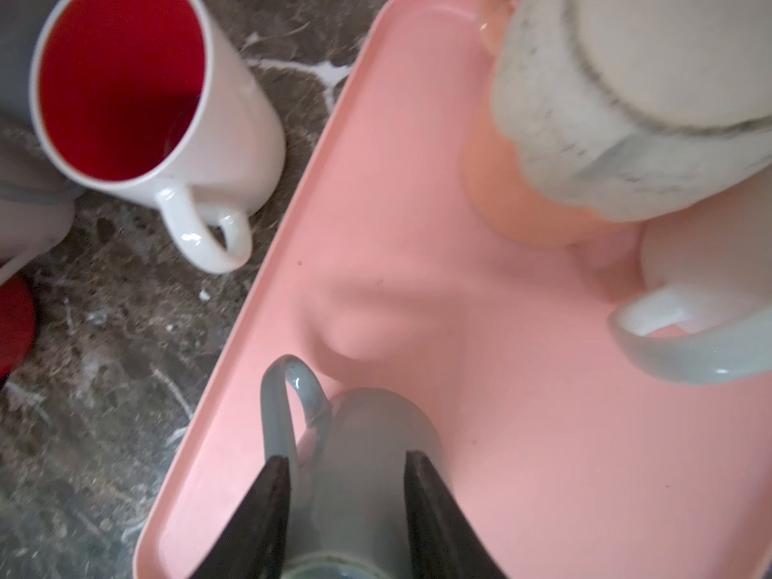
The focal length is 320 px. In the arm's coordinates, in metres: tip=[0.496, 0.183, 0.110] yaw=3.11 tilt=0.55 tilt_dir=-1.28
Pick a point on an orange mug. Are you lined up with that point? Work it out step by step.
Orange mug: at (537, 200)
Where the gripper would land: (374, 392)
Gap right in the image ≈ 0.066 m
Gap up in the image ≈ 0.081 m
Image right, in the arm's axes = (cos(yaw), sin(yaw)) = (cos(3.11), sin(3.11)) = (-1.000, 0.032)
Image up, in the arm's axes = (-sin(yaw), cos(yaw)) = (-0.032, -1.000)
Move = gap right × image right + gap up × image up = 0.066 × (-1.000, 0.032) + 0.081 × (-0.032, -1.000) = (-0.069, -0.079) m
New position = tip + move = (0.496, 0.183) + (-0.069, -0.079) = (0.427, 0.104) m
Distance to move = √((-0.069)² + (-0.079)²) = 0.105 m
Lined up (within 0.02 m)? 0.105 ≥ 0.02, so no
